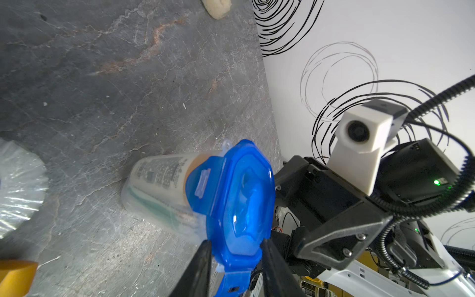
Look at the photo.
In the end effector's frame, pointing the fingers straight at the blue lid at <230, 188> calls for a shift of 0.4 cm to the left and 2.4 cm up.
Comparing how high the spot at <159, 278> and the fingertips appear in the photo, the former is lower.
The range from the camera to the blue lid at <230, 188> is 10.0 cm.
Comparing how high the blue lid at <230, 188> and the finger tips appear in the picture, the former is higher.
